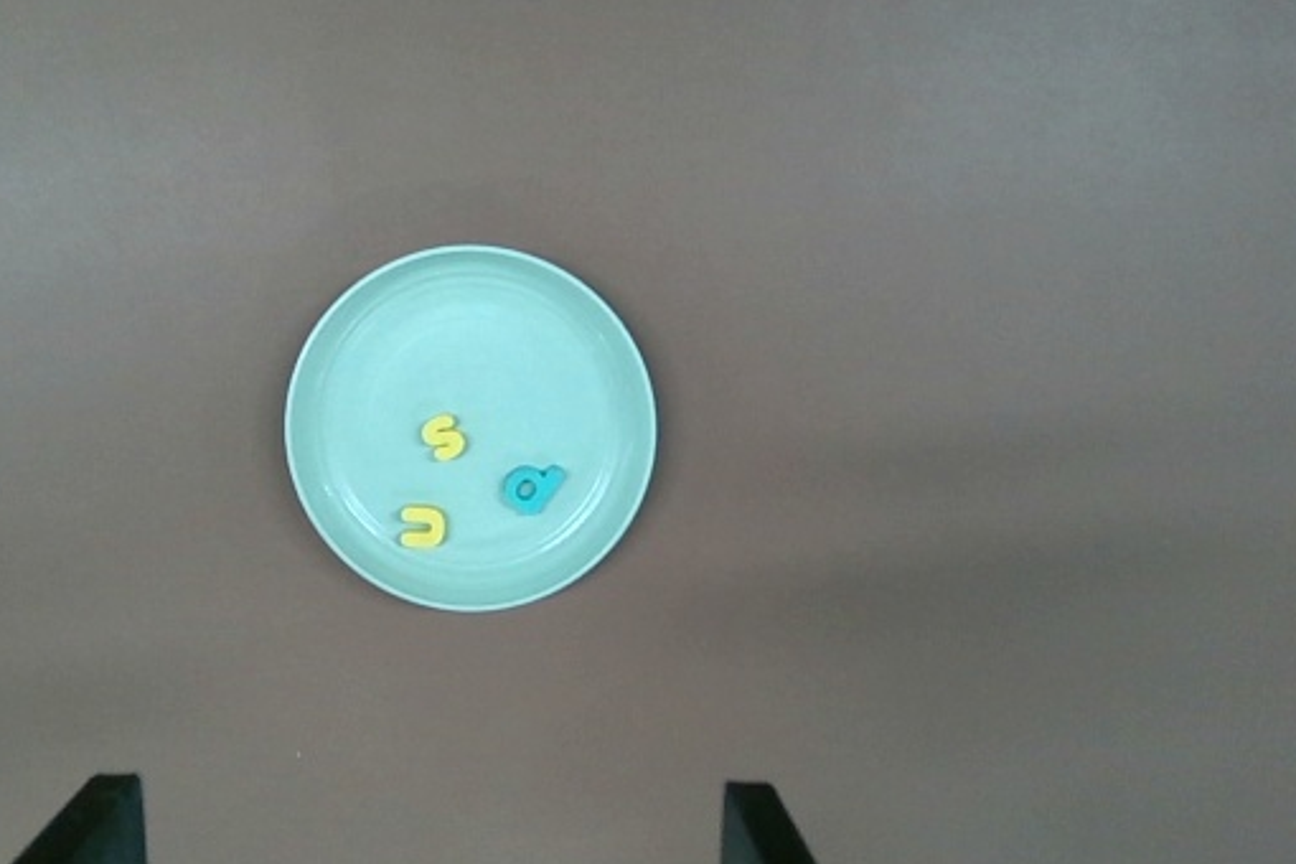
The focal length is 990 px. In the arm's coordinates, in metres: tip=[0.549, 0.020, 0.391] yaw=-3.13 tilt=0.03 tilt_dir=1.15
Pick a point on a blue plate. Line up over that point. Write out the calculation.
Blue plate: pixel (486, 339)
Going straight down, the gripper lands at: (490, 451)
Offset right in the picture ≈ -0.001 m
Offset up in the picture ≈ 0.062 m
Picture right, in the arm's axes = (cos(yaw), sin(yaw)) = (cos(-3.13), sin(-3.13)) = (-1.000, -0.012)
Picture up, in the arm's axes = (-sin(yaw), cos(yaw)) = (0.012, -1.000)
Move = offset right × picture right + offset up × picture up = -0.001 × (-1.000, -0.012) + 0.062 × (0.012, -1.000) = (0.002, -0.062) m
Target = tip + move = (0.549, 0.020) + (0.002, -0.062) = (0.551, -0.042) m
Length of the move = √(0.002² + (-0.062)²) = 0.062 m
Lined up already (within 0.02 m)? 0.062 ≥ 0.02, so no
